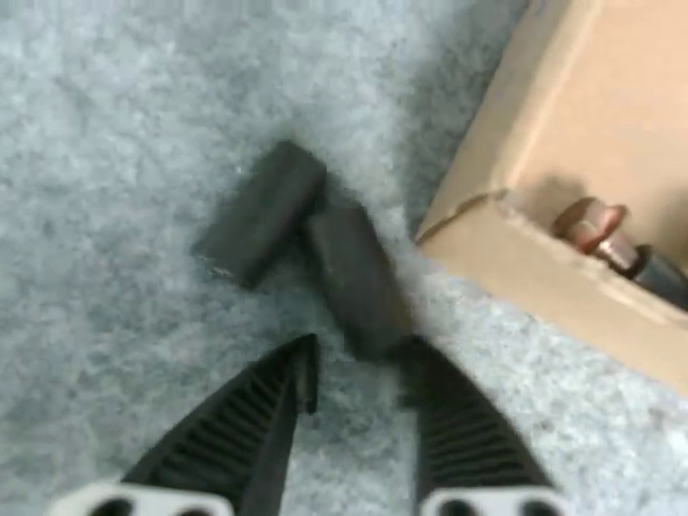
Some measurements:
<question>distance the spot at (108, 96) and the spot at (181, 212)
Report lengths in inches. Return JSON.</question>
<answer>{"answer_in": 1.4}</answer>
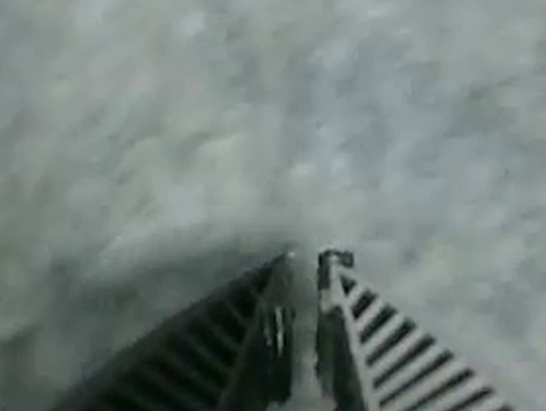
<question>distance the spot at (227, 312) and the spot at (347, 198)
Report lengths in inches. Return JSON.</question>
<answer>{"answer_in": 1.0}</answer>
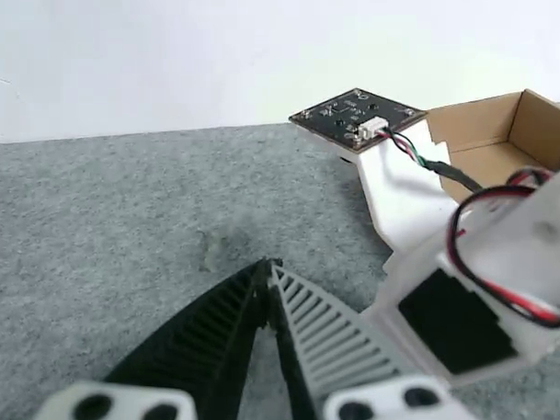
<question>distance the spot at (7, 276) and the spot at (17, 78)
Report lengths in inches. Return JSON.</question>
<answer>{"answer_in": 9.7}</answer>
